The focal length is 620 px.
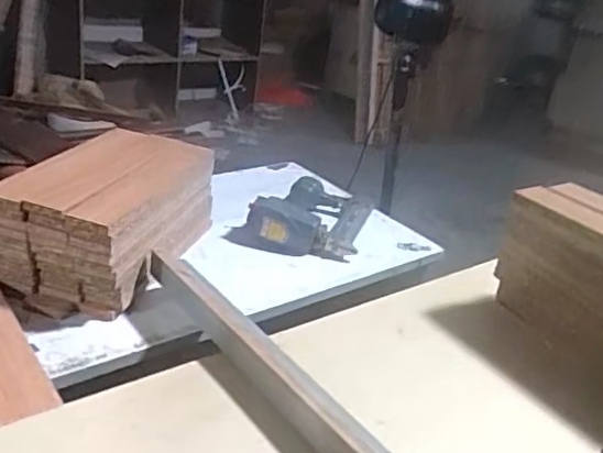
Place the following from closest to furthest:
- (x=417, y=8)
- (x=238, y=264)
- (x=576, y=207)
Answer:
(x=576, y=207) → (x=238, y=264) → (x=417, y=8)

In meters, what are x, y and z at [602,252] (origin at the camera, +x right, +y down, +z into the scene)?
(0.320, 0.028, 0.660)

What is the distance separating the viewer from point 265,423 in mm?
573

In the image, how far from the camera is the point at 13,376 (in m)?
0.596

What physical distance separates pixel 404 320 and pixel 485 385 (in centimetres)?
16.3

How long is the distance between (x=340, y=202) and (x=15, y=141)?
1941 mm

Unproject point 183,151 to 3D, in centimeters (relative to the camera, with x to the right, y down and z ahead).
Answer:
(-17.2, -11.0, 90.4)

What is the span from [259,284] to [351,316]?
6.56 inches

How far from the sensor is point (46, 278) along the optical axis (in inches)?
28.95

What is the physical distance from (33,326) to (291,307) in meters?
0.317

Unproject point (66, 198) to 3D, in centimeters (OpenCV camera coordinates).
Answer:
(-27.3, -3.3, 72.2)

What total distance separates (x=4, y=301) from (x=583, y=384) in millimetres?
656

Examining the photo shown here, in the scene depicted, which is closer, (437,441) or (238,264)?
(437,441)

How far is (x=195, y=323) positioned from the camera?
2.438 ft

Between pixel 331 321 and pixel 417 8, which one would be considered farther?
pixel 417 8

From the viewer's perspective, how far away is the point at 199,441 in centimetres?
55.7

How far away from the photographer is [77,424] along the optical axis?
555 mm

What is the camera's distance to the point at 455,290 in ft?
2.749

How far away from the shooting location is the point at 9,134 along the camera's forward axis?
8.555ft

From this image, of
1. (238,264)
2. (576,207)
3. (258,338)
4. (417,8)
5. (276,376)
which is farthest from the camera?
(417,8)

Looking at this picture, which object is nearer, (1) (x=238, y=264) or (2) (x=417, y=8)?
(1) (x=238, y=264)

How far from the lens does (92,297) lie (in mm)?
735

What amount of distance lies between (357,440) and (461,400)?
0.473 feet
